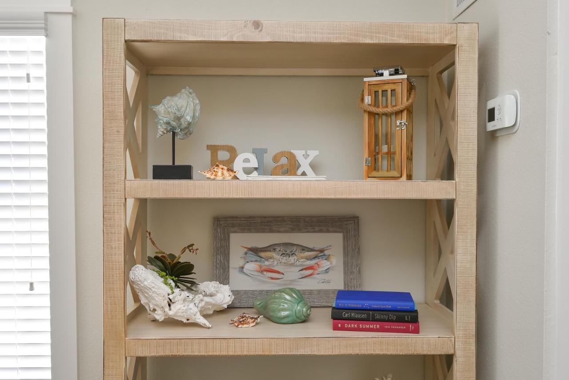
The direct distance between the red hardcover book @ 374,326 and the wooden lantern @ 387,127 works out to 0.55 metres.
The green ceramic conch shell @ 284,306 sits 1.71 metres from the camera.
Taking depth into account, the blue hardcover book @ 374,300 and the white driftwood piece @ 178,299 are 0.54 metres apart.
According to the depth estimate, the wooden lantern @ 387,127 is 1.71 metres from the camera.
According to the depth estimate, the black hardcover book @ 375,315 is 1.65 metres from the camera.
